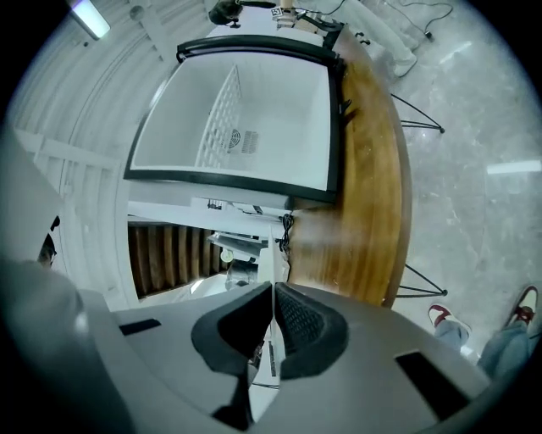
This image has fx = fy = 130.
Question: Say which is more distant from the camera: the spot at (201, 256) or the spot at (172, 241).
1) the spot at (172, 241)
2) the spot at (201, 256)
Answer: 2

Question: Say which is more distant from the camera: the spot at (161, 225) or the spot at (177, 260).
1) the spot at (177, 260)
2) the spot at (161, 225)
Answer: 1

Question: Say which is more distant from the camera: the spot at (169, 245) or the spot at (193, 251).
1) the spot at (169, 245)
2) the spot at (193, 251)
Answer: 2

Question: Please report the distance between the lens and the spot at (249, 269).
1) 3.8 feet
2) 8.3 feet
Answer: 2

